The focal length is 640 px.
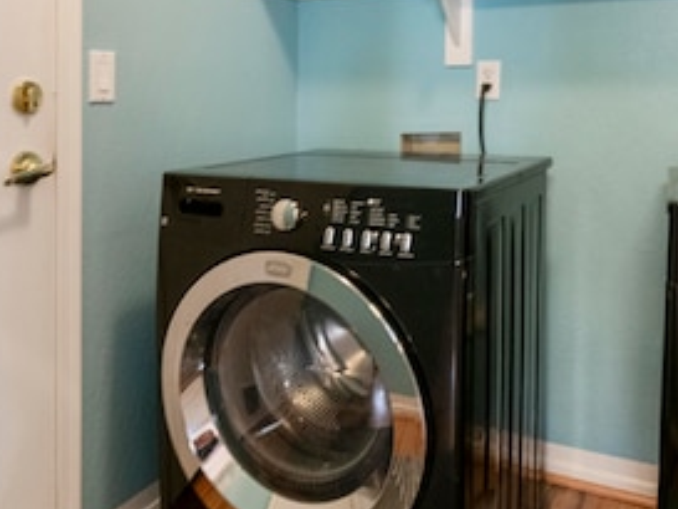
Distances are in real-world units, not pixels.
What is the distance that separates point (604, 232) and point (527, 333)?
416mm

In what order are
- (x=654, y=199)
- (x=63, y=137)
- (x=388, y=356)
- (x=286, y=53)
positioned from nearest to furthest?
(x=388, y=356)
(x=63, y=137)
(x=654, y=199)
(x=286, y=53)

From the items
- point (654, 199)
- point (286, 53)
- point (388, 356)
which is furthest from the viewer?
point (286, 53)

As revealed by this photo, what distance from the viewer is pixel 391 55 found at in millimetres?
1916

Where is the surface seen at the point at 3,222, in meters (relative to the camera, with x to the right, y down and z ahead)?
(-0.64, -0.07, 1.30)

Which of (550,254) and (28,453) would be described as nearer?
(28,453)

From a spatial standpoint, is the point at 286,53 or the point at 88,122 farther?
the point at 286,53

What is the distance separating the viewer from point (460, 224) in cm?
103

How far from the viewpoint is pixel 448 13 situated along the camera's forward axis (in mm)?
1752

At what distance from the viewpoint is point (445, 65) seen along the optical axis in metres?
1.84

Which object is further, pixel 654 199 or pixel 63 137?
pixel 654 199

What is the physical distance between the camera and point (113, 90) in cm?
144

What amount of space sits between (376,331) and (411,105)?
3.32 feet

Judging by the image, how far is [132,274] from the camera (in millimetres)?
1597

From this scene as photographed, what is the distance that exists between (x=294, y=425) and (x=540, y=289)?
718 mm

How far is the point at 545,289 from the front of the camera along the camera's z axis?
70.0 inches

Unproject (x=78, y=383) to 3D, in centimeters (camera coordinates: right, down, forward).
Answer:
(-56, 26, 150)

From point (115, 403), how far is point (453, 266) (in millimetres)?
957

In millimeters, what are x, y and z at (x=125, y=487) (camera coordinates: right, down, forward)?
(-498, 533, 1685)

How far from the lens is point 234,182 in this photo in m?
1.22

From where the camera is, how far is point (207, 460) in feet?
4.45

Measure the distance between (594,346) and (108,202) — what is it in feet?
4.32

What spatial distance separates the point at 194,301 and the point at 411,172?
1.62 ft
